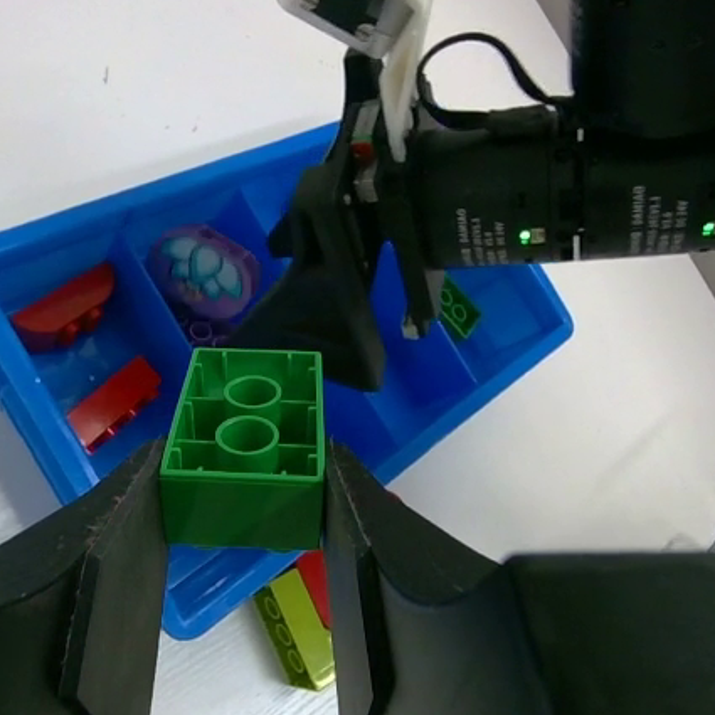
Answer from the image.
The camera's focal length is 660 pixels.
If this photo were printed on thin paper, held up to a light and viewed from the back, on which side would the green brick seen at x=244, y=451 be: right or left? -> Right.
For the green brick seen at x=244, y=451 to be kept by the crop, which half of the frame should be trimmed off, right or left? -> Right.
